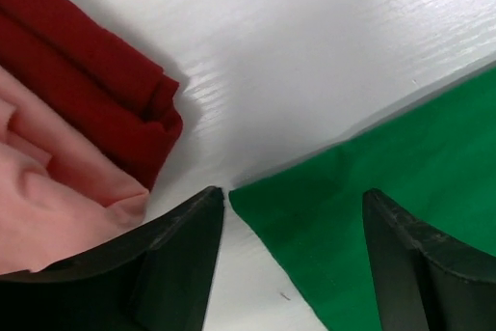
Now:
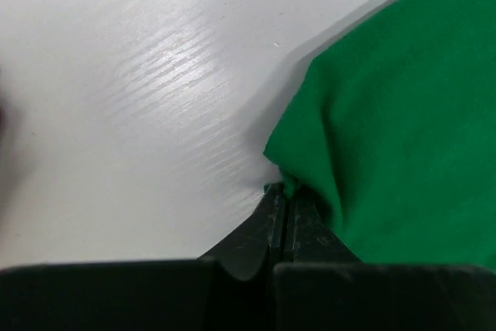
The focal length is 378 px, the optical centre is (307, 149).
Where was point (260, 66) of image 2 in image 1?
[399, 97]
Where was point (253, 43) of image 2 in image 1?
[397, 79]
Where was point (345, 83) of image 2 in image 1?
[467, 118]
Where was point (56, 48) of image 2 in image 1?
[238, 68]
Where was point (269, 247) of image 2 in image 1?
on the gripper
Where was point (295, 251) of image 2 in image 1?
on the gripper
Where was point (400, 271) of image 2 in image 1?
on the gripper
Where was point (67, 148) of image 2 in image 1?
[225, 151]
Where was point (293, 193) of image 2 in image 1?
on the gripper
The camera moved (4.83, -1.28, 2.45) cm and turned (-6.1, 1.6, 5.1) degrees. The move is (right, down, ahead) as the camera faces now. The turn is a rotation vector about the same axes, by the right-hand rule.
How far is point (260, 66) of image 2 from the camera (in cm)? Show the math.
Same point in image 1: (399, 97)
Lens distortion: small
Without the rotation = (399, 97) rotated by (6.1, -1.6, -5.1) degrees = (383, 48)
Shift in x = 383 - 260 = 123 px
Pixels from centre = 383 - 307 = 76 px
Depth = (focal length * move right - pixels from centre * move ahead) / shift = (378 * 4.83 - 76 * 2.45) / 123 = (1825.74 - 186.2) / 123 = 1639.54 / 123 = 13.3 cm
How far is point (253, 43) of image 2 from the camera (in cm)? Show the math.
Same point in image 1: (397, 79)
Lens distortion: small
Without the rotation = (397, 79) rotated by (6.1, -1.6, -5.1) degrees = (380, 29)
Shift in x = 380 - 253 = 127 px
Pixels from centre = 380 - 307 = 73 px
Depth = (focal length * move right - pixels from centre * move ahead) / shift = (378 * 4.83 - 73 * 2.45) / 127 = (1825.74 - 178.85) / 127 = 1646.89 / 127 = 13.0 cm
